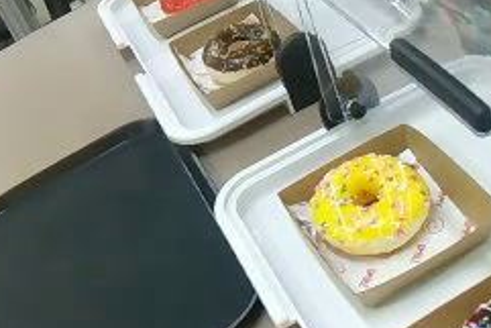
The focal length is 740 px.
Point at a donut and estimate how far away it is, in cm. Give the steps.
Pixel: (371, 204)
Edge pixels: (312, 205), (430, 205)
Apparent size = 430 - 312 = 118 px
Actual size ≈ 9.3 cm
Distance = focal length * actual size / apparent size = 740 * 9.3 / 118 = 58.3 cm
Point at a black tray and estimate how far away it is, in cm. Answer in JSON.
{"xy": [104, 271], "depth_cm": 65.6}
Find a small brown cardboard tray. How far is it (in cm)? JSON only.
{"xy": [479, 210], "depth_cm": 54.5}
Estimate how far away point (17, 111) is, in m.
0.930
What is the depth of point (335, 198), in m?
0.577
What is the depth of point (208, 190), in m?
0.680
